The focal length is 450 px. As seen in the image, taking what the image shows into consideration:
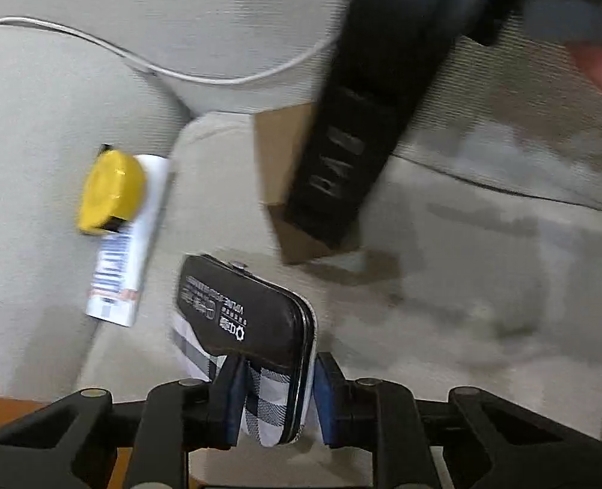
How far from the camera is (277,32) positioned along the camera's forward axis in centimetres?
25.7

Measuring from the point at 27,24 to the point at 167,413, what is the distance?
410 mm

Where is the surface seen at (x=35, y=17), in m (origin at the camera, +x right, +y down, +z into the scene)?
(-0.246, -0.216, 0.324)

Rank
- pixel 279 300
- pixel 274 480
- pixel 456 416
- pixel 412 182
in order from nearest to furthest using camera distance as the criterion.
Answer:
pixel 456 416
pixel 279 300
pixel 274 480
pixel 412 182

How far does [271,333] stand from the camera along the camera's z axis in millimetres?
147

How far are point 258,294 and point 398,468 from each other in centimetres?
9.5

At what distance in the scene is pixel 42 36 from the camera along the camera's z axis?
31.5 centimetres

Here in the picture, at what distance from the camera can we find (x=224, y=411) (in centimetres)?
9.8

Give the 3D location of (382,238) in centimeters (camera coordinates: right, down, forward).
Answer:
(4.5, -0.3, 24.5)

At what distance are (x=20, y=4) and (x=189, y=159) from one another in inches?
9.87

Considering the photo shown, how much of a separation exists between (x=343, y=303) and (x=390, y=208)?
62 mm

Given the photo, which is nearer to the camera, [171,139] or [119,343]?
[119,343]

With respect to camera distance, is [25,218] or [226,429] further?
[25,218]

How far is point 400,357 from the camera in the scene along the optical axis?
0.21 meters

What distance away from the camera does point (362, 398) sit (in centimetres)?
10.1

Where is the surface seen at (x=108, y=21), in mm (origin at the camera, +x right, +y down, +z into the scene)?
(-152, -180, 301)

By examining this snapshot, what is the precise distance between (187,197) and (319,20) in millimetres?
143

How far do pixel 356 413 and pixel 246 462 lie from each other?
142 millimetres

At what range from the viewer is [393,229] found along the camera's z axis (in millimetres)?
246

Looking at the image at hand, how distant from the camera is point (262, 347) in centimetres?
14.8

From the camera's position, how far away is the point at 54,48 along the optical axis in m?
0.31

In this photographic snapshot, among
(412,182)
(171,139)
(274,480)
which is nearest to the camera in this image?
(274,480)

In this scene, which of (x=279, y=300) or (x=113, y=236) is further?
(x=113, y=236)
